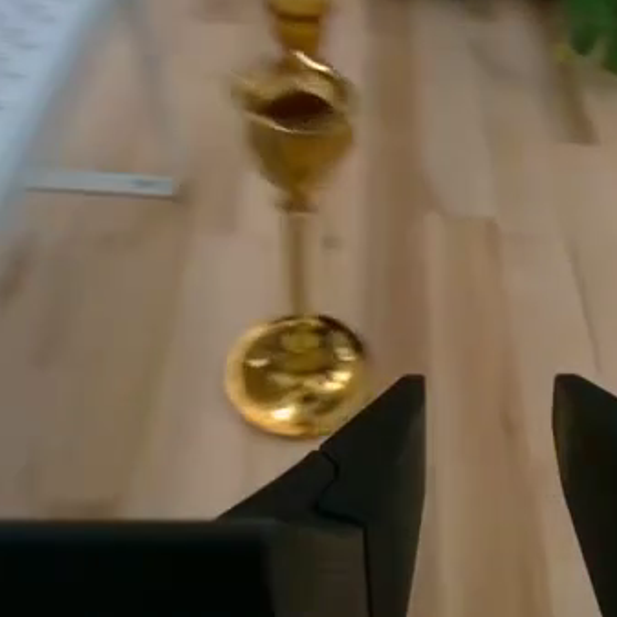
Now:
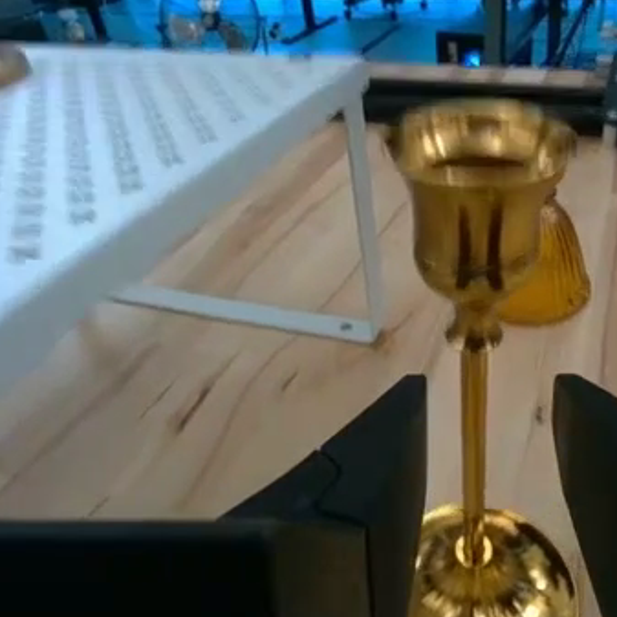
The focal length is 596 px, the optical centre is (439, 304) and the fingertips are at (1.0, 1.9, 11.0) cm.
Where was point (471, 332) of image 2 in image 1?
[303, 210]
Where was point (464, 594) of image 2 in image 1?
[297, 368]
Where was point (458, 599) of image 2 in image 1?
[293, 372]
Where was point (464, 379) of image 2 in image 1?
[288, 235]
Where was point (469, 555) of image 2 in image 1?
[298, 345]
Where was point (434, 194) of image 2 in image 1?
[267, 133]
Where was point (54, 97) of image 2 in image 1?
out of view
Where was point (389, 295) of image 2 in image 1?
[185, 152]
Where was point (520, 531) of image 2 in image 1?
[326, 324]
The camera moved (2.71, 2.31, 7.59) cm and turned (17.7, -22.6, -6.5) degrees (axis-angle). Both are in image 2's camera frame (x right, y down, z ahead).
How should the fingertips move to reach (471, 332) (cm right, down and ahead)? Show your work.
Match in image 1: (303, 210)
Lens distortion: small
Corrected for the turn = (303, 210) rotated by (-17.7, 22.6, 6.5) degrees = (544, 397)
Shift in x = 544 - 471 = 73 px
Pixels from centre = 544 - 439 = 105 px
Depth = (focal length · move right - pixels from centre · move ahead) / shift = (596 · 2.71 - 105 · 7.59) / 73 = (1615.16 - 796.95) / 73 = 818.21 / 73 = 11.2 cm
Right of the camera = (x - centre x) · depth / focal length = (471 - 439) · 11.2 / 596 = 0.6 cm
Down from the camera = (y - centre y) · depth / focal length = (332 - 304) · 11.2 / 596 = 0.5 cm
From the fingertips = (right, down, depth) - fingertips = (0.6, 0.5, 11.2) - (1.0, 1.9, 11.0) = (-0.4, -1.4, 0.2) cm
Would the fingertips close on that exact spot? maybe
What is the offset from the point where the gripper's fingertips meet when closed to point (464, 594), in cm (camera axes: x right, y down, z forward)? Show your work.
Match in image 1: (297, 368)
Lens distortion: small
Corrected for the turn = (297, 368) rotated by (-17.7, 22.6, 6.5) degrees = (517, 562)
Shift in x = 517 - 464 = 53 px
Pixels from centre = 517 - 439 = 78 px
Depth = (focal length · move right - pixels from centre · move ahead) / shift = (596 · 2.71 - 78 · 7.59) / 53 = (1615.16 - 592.02) / 53 = 1023.14 / 53 = 19.3 cm
Right of the camera = (x - centre x) · depth / focal length = (464 - 439) · 19.3 / 596 = 0.8 cm
Down from the camera = (y - centre y) · depth / focal length = (594 - 304) · 19.3 / 596 = 9.4 cm
From the fingertips = (right, down, depth) - fingertips = (0.8, 9.4, 19.3) - (1.0, 1.9, 11.0) = (-0.2, 7.5, 8.3) cm
Would the fingertips close on that exact spot? no
